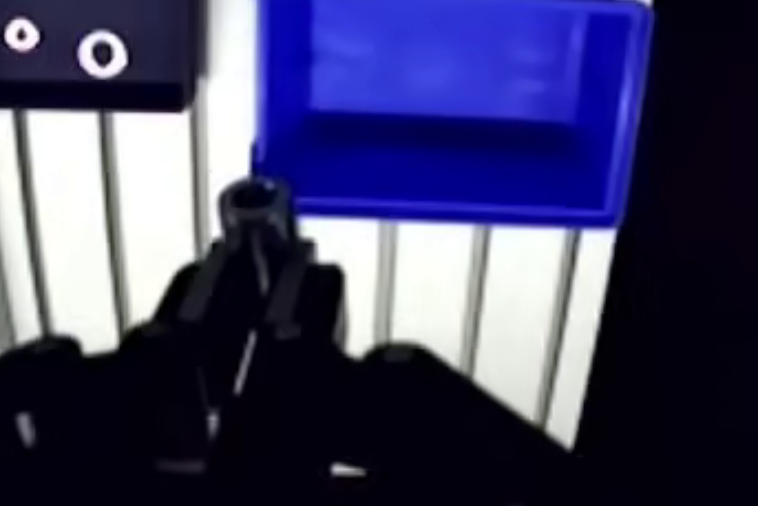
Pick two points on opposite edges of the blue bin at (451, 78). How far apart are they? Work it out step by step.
Real size ≈ 17.0 cm
Edges: (259, 86), (638, 102)
Size in pixels = √((638 - 259)² + (102 - 86)²) = 379 px
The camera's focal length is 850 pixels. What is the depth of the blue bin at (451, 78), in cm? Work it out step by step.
Distance = focal length × real size / size in pixels = 850 × 17.0 / 379 = 38.1 cm
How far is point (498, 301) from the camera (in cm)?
46.9
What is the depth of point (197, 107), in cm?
42.5
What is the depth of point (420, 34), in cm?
40.9
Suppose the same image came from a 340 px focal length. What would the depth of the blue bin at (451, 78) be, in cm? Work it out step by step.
Distance = focal length × real size / size in pixels = 340 × 17.0 / 379 = 15.3 cm
